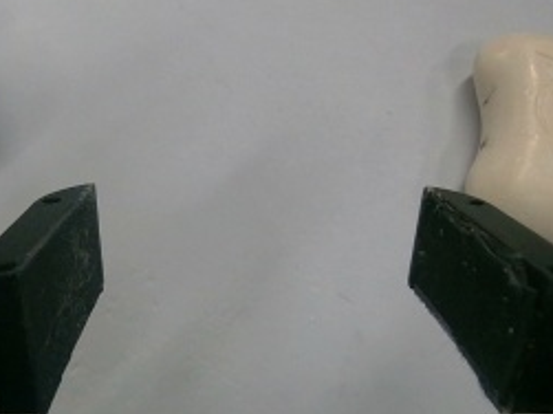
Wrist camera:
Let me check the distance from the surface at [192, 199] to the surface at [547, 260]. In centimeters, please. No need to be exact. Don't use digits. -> Fourteen centimetres
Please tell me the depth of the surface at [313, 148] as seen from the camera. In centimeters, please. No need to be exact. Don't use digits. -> Twenty-one centimetres
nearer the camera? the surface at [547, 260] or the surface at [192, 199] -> The surface at [547, 260]
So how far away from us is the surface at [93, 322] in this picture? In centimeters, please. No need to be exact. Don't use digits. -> Seventeen centimetres
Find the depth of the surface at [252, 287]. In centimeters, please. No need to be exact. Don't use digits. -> Eighteen centimetres
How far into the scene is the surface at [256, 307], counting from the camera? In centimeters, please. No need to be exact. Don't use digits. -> Eighteen centimetres
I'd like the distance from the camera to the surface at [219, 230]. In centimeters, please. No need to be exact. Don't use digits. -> Nineteen centimetres
